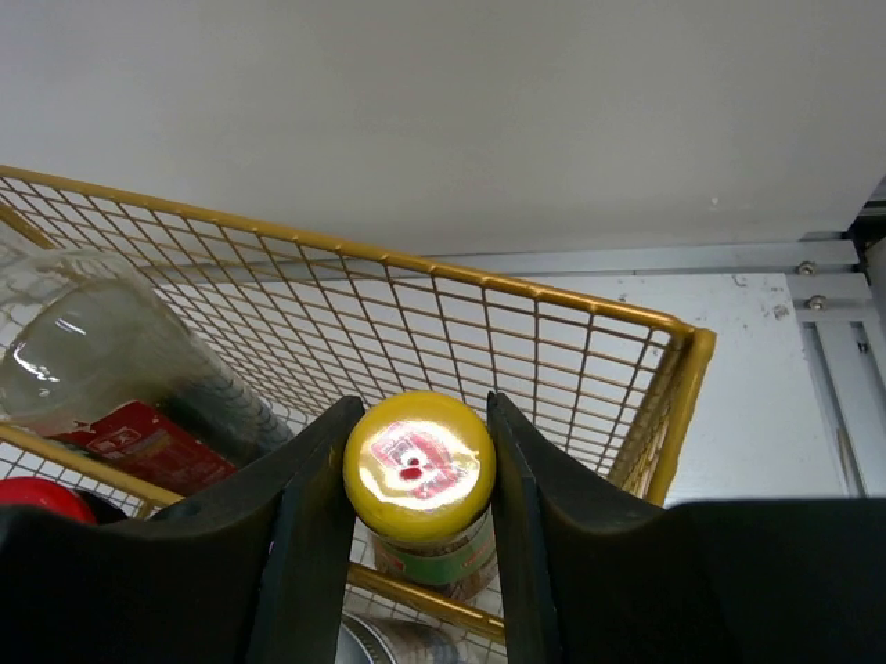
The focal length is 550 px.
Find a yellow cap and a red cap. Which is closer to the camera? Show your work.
Yellow cap: pixel (420, 455), depth ~ 11.6 cm
Red cap: pixel (35, 491), depth ~ 19.2 cm
Comparison: 11.6 < 19.2
Answer: yellow cap
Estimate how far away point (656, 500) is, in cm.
12.0
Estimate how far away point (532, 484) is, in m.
0.085
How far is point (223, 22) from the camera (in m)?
0.293
